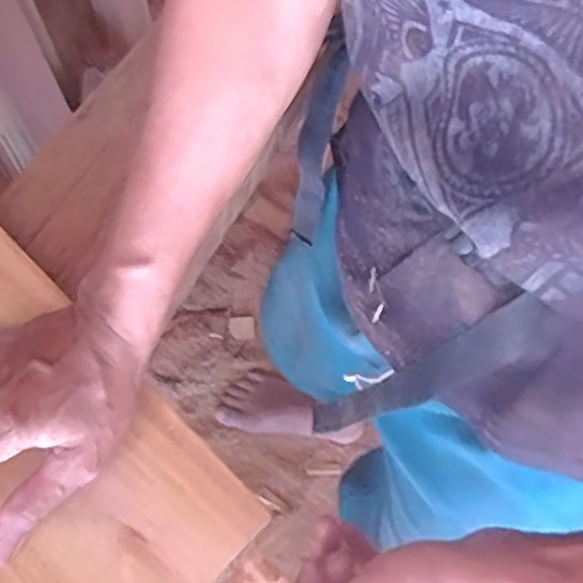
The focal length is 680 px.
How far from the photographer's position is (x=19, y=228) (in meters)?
0.471

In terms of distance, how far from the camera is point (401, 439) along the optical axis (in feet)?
1.850

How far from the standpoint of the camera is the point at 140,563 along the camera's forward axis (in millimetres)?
371

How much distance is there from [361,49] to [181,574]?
0.287 m

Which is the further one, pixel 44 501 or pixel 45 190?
pixel 45 190

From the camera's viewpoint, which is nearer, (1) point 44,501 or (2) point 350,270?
(1) point 44,501

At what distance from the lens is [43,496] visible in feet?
1.157

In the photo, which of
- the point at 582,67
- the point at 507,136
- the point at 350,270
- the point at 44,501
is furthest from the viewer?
the point at 350,270

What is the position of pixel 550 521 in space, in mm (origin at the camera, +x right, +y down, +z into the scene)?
(163, 148, 512)

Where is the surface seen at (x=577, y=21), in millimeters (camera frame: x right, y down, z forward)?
(86, -85, 229)

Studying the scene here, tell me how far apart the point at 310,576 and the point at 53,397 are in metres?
0.174

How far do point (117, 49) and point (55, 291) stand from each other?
1.035 meters

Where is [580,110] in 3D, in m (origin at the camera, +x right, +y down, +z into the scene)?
(0.091, -0.060, 0.242)

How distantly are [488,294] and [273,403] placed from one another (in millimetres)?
878

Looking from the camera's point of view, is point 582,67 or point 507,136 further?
point 507,136

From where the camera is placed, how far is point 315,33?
352 mm

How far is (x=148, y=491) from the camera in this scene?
38.7 cm

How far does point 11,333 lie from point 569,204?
0.289 meters

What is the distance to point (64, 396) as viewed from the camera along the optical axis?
1.148ft

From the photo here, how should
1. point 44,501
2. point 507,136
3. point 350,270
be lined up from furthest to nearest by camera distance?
point 350,270 > point 44,501 > point 507,136

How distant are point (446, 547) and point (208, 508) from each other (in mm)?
122

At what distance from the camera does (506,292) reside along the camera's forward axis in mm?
351

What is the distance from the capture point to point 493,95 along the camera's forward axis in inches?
11.05
